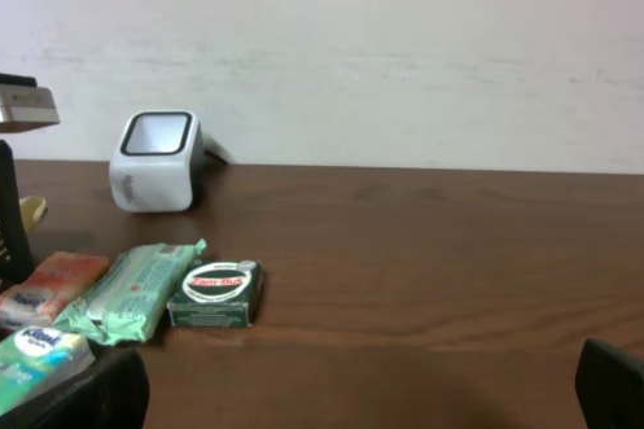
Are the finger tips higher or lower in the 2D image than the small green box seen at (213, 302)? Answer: Lower.
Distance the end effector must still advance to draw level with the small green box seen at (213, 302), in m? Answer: ~0.198m.
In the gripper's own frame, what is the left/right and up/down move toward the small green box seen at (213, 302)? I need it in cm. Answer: Left by 11.0cm, down by 11.2cm.
